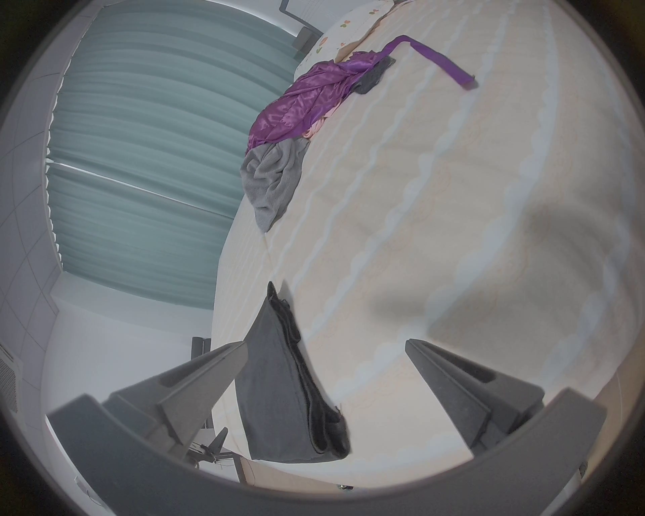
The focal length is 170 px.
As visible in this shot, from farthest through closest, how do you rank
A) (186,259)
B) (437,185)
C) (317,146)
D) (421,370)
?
1. (186,259)
2. (317,146)
3. (437,185)
4. (421,370)

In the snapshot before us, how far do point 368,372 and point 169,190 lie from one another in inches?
74.94

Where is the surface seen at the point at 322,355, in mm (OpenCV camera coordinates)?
(0, 105, 173)

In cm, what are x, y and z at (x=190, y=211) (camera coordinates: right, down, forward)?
(-126.4, -45.4, 139.8)

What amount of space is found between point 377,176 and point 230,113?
1559mm

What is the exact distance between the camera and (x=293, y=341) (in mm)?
213

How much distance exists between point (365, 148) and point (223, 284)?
3.126 ft

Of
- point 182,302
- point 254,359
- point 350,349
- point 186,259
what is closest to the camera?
point 350,349

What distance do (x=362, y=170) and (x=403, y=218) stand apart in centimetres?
9.1

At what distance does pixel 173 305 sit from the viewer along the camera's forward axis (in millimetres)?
1996

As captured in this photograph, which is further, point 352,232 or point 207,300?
point 207,300

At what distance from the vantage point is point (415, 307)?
11.3 cm

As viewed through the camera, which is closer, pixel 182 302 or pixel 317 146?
pixel 317 146

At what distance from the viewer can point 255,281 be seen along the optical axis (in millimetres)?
407

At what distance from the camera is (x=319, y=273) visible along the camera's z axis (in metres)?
0.21

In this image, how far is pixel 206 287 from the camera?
206.1 cm

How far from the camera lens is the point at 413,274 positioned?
120mm

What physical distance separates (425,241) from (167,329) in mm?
2844

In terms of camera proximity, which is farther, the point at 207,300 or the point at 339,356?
the point at 207,300

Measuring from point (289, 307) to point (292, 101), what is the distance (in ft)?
1.48

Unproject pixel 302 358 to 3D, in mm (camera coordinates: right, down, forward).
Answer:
(-24, 125, 198)

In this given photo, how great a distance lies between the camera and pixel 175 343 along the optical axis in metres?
1.89

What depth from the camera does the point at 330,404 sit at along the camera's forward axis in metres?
0.14
